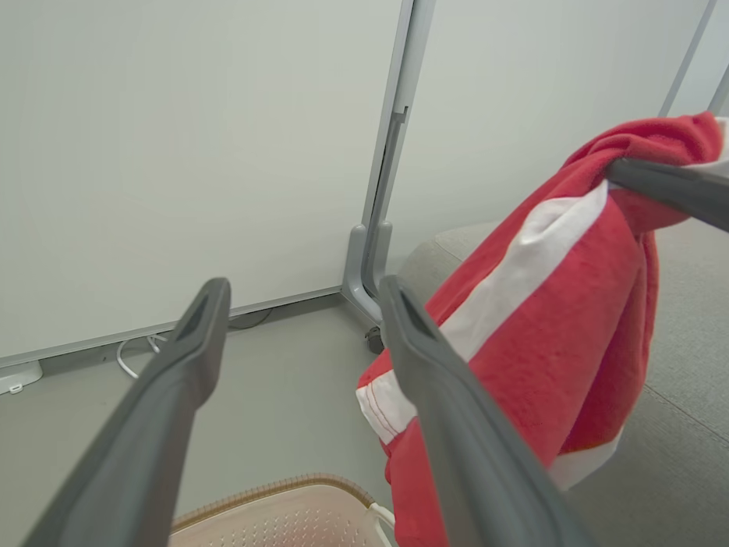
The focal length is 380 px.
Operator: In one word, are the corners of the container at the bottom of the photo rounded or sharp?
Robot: Rounded
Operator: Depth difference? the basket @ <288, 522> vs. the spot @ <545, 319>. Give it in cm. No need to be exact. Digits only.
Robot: 28
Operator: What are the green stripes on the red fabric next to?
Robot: The stripes are white, not green.
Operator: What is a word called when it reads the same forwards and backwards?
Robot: A word that reads the same in both directions is called a palindrome.
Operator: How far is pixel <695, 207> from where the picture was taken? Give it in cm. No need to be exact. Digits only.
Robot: 14
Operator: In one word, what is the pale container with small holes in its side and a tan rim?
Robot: Basket
